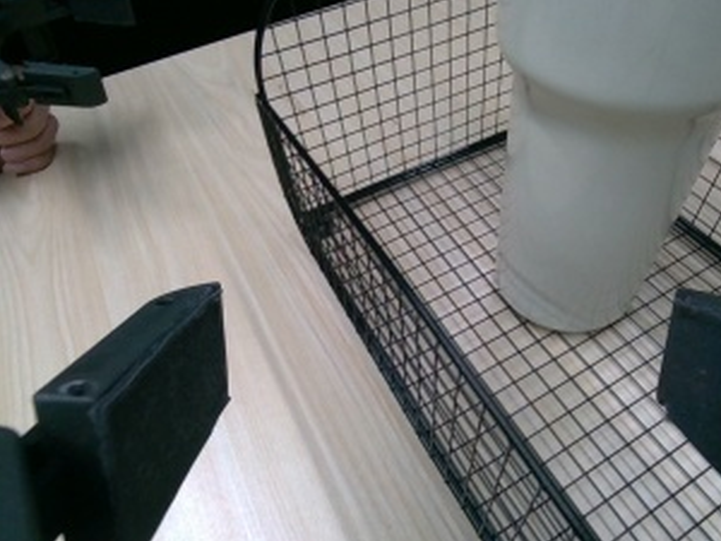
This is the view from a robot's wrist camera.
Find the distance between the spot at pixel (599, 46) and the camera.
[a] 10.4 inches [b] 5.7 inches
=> b
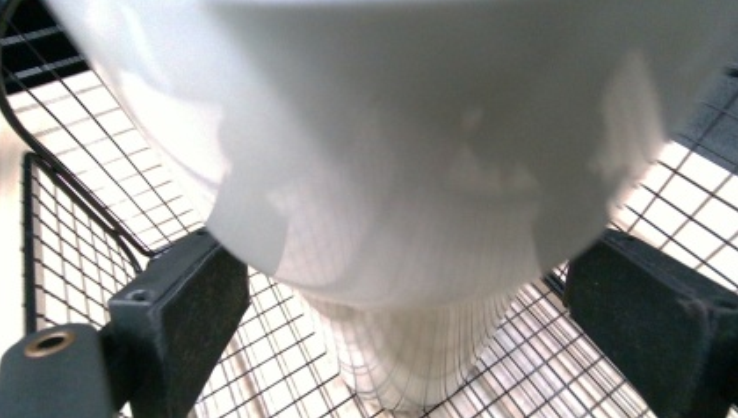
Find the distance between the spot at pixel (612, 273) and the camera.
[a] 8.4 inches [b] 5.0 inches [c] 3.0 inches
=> c
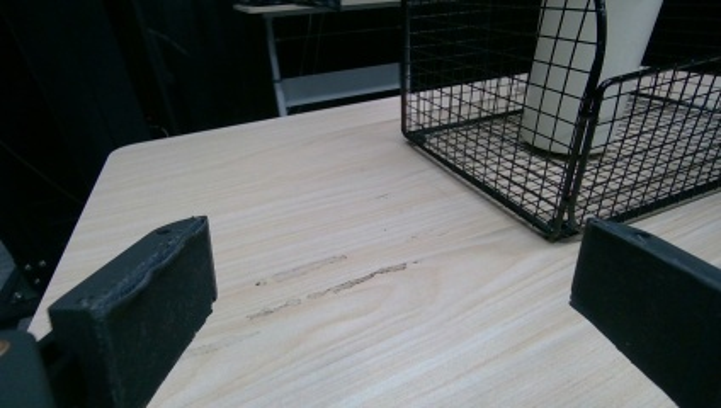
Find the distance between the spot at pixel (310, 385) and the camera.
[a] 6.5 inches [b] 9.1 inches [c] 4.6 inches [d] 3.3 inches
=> a
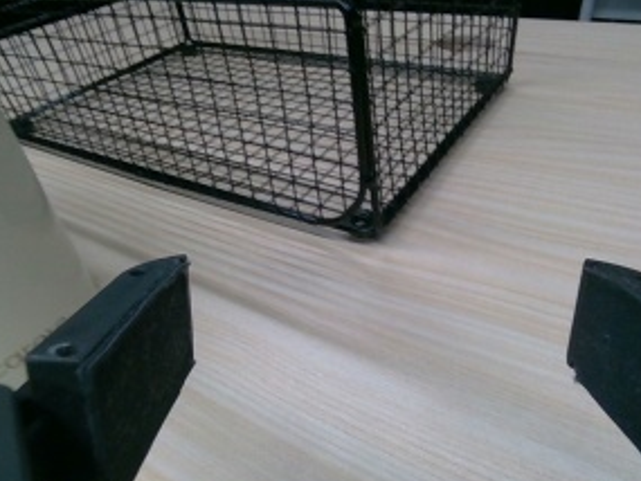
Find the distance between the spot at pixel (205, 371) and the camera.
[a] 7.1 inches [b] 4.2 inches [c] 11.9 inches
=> a
